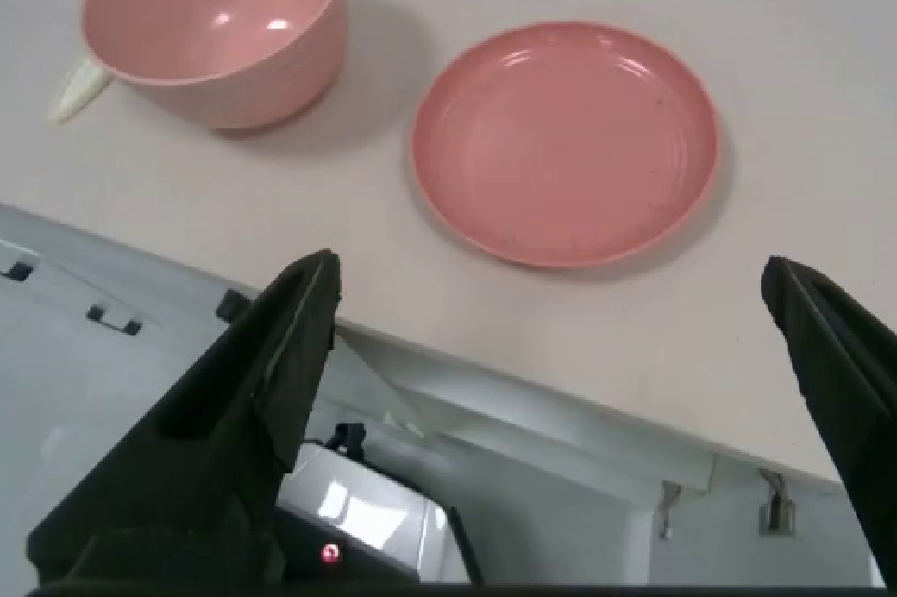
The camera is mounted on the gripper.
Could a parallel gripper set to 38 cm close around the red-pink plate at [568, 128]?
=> yes
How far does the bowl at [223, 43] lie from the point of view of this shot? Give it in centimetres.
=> approx. 37.8 cm
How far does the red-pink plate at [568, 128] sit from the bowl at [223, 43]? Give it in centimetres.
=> approx. 24.0 cm
